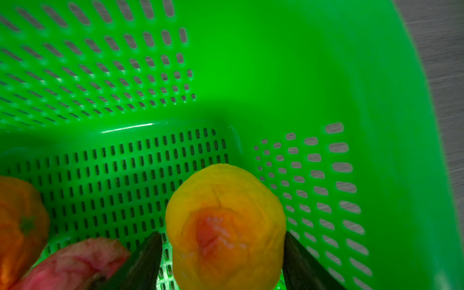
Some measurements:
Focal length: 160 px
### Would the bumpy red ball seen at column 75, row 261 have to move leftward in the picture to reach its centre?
No.

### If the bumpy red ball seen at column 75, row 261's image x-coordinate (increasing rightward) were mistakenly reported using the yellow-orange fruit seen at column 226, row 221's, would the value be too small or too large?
Too large.

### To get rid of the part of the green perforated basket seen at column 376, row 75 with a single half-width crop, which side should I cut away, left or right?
Right.

